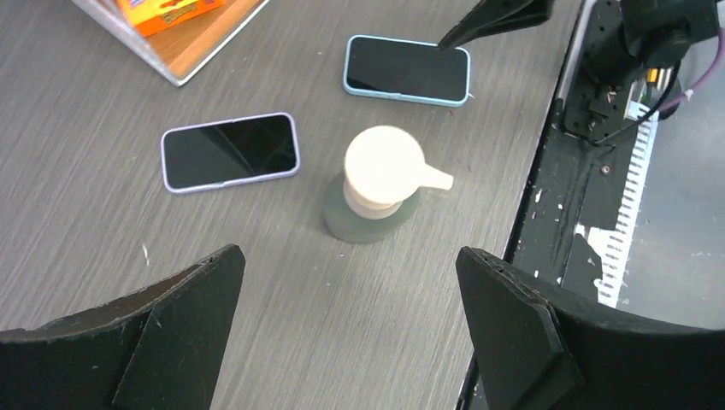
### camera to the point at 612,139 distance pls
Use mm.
roughly 449 mm

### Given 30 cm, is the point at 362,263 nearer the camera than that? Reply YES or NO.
NO

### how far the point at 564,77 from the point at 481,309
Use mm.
roughly 455 mm

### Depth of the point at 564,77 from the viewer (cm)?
roughly 46.7 cm

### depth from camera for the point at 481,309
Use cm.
roughly 12.1 cm

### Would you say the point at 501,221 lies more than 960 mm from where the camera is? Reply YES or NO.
NO

